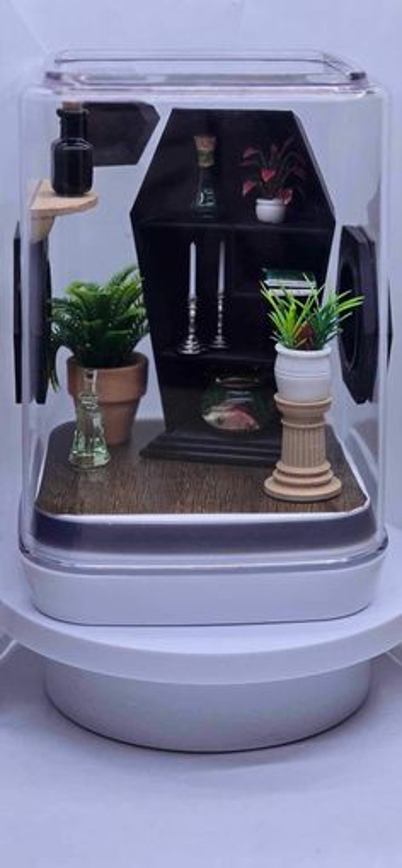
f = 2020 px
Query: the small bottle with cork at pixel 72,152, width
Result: Roughly 0.8 cm
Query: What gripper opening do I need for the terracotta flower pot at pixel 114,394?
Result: Roughly 1.6 cm
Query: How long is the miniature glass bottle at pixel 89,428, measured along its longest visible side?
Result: Roughly 2.1 cm
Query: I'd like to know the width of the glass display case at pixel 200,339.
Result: Roughly 7.7 cm
